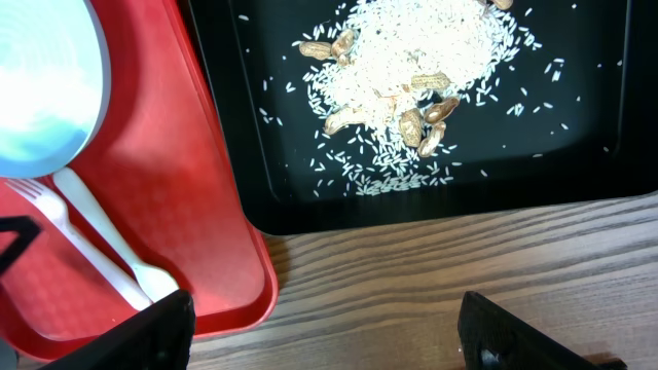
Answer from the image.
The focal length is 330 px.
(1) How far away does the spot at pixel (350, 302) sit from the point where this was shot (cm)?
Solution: Approximately 28.6 cm.
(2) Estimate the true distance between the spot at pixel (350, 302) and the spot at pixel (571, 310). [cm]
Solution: I get 17.7 cm.
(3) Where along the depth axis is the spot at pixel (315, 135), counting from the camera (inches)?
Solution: Maybe 9.7 in.
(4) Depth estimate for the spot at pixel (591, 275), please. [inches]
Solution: Estimated at 10.0 in.
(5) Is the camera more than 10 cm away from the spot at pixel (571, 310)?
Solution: yes
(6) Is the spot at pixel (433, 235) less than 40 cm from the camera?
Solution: yes
